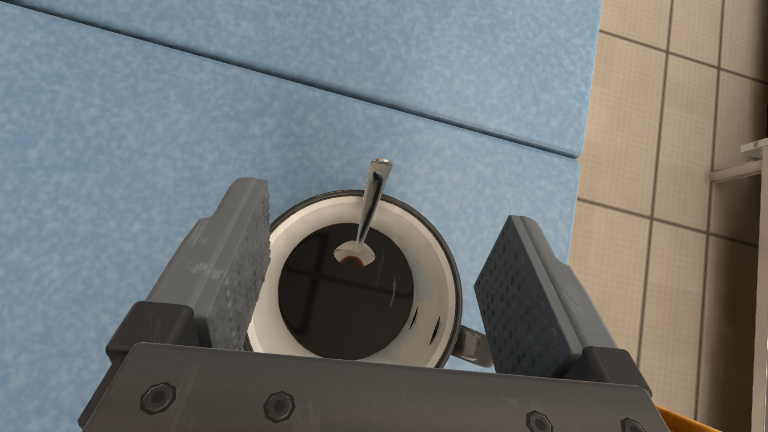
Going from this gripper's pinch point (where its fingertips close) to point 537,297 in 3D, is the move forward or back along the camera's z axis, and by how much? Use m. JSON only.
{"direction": "back", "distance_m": 0.031}

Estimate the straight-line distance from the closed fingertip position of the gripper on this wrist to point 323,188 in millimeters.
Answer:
163

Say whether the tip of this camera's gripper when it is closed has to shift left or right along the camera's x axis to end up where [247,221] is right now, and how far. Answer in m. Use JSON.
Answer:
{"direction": "left", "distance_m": 0.036}

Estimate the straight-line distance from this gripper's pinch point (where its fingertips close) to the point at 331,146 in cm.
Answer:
17.6

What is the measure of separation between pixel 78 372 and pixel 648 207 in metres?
1.401

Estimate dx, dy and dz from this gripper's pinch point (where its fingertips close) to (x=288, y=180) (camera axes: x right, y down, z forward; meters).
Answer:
(-0.074, -0.036, 0.151)

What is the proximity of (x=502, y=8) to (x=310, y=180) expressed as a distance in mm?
235

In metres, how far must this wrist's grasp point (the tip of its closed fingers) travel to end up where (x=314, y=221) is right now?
0.101

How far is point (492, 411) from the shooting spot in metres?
0.062

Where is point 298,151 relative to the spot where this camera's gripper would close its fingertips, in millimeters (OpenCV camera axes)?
(-67, -59, 155)

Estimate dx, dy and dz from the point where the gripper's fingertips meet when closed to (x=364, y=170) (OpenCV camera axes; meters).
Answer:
(-0.015, -0.045, 0.160)

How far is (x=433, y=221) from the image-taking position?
0.960 feet

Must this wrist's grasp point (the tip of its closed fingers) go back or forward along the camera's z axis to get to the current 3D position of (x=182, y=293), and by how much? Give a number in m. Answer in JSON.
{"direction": "back", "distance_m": 0.055}

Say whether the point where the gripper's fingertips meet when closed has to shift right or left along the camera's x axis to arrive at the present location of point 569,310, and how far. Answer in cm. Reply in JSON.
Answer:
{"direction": "right", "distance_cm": 4.7}

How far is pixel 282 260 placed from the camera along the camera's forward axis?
0.245 metres

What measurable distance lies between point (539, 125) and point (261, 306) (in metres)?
0.268

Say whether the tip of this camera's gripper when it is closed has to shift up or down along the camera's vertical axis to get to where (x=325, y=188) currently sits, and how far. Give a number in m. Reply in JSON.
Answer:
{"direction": "up", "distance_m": 0.030}

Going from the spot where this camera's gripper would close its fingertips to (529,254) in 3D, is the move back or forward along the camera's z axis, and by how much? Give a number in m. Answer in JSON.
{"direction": "back", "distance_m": 0.022}

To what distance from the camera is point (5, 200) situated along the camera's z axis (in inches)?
9.97

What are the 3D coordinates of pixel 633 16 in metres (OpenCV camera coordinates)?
(0.866, -0.692, 1.265)
